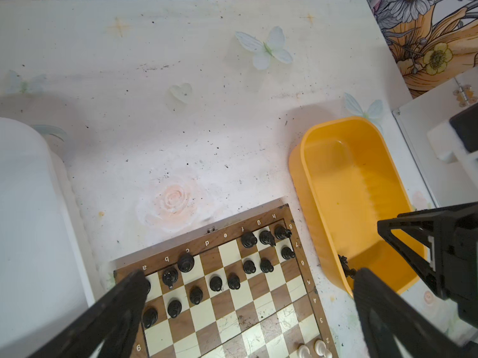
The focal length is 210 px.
Identify whether the board at (258, 320) is left or right of the gripper in the image.
right

To point my fingers straight at the white pawn at (321, 345), up or down in my image?
down

To point my fingers straight at the board at (258, 320), up or down in my image?
down

what is distance of the yellow plastic tray at (349, 187) to the camera
In metres, please. Round it. Digits only.
0.39

Could you work out how far sideways the hand needs to shift to line up with the white pawn at (321, 345) (metres)? Round it. Digits only. Positive means right.
0.10

What depth does the camera see the white pawn at (321, 345) at (metres)? Round it. Digits only.
0.29

teleop check: sideways distance from claw to the yellow plastic tray at (349, 187) (metres)? Round it. Digits only. Count right as positive.
0.18

